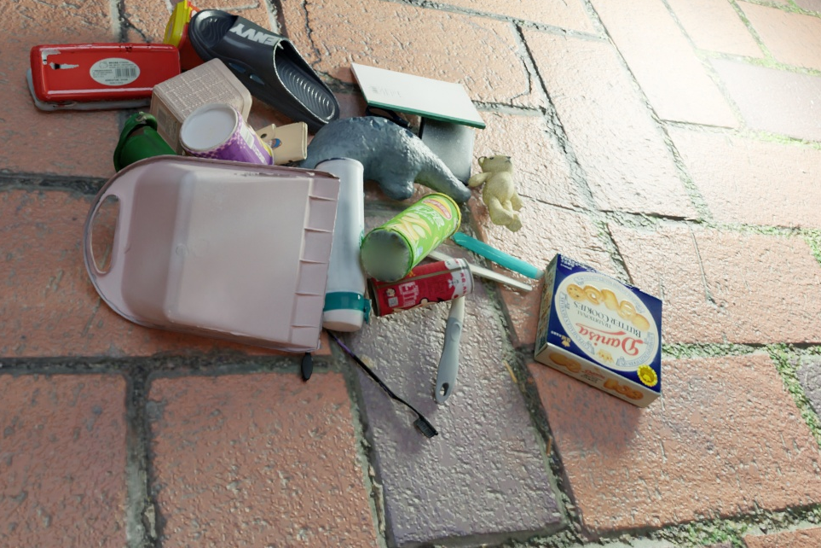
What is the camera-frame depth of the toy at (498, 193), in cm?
122.1
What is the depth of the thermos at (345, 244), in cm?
102.0
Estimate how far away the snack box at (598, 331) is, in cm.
113.8
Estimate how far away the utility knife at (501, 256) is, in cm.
117.6
